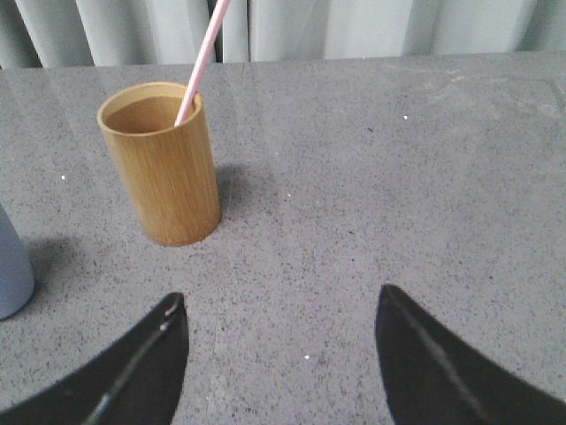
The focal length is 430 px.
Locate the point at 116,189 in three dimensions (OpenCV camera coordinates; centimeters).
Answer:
(-17.9, -1.4, 47.8)

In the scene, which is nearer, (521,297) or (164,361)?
(164,361)

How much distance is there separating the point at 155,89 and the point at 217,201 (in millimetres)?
116

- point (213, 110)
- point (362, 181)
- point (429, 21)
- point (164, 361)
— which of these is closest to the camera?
point (164, 361)

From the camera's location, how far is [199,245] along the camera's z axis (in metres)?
0.414

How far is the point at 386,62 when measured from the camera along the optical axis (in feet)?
2.187

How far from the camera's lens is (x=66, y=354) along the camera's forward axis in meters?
0.340

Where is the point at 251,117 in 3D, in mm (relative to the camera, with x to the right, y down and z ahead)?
(-37, -111, 572)

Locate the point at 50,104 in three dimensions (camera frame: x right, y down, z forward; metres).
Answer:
(-0.316, -0.134, 0.606)

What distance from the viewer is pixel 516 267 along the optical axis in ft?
1.268

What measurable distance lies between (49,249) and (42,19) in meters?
0.410

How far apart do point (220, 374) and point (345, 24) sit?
1.820 feet

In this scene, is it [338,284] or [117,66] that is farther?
[117,66]

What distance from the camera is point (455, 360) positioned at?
0.078 meters

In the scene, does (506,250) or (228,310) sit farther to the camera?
(506,250)

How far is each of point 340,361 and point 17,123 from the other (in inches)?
20.17

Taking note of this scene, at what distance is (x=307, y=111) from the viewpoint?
22.86 inches

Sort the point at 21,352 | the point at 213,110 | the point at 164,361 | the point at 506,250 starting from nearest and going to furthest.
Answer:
the point at 164,361 < the point at 21,352 < the point at 506,250 < the point at 213,110

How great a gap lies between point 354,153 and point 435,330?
0.435 metres

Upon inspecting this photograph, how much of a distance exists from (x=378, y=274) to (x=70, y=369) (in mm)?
258

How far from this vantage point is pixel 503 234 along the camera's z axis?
41.5 centimetres

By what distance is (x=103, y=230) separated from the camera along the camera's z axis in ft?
1.420

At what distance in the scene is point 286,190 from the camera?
1.536 feet
